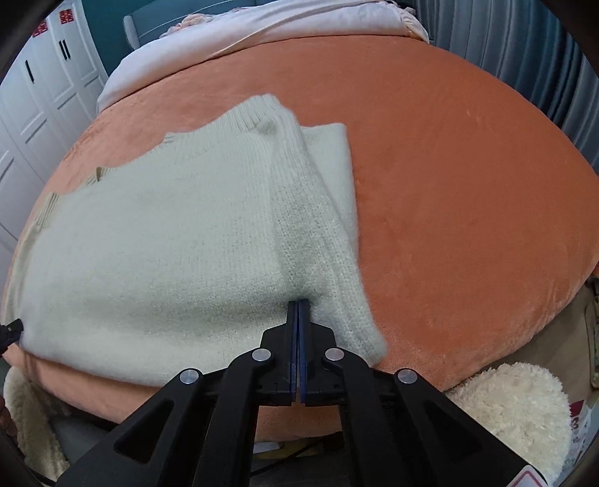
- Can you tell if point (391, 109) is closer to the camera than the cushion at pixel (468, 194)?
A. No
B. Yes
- A. No
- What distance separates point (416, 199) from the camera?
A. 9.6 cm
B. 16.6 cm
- B. 16.6 cm
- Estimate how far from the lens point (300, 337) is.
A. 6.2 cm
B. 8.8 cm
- B. 8.8 cm
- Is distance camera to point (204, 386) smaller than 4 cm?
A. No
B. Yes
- A. No
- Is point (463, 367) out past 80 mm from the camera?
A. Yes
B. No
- A. Yes
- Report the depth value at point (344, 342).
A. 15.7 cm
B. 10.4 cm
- B. 10.4 cm
